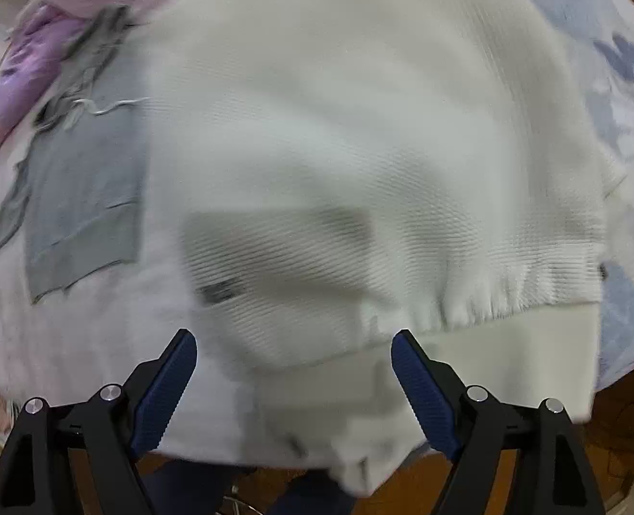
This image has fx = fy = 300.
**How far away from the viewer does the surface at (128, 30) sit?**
8.8 inches.

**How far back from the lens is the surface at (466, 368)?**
I'd say 5.0 inches.

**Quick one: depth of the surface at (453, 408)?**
It's about 2.7 inches away.

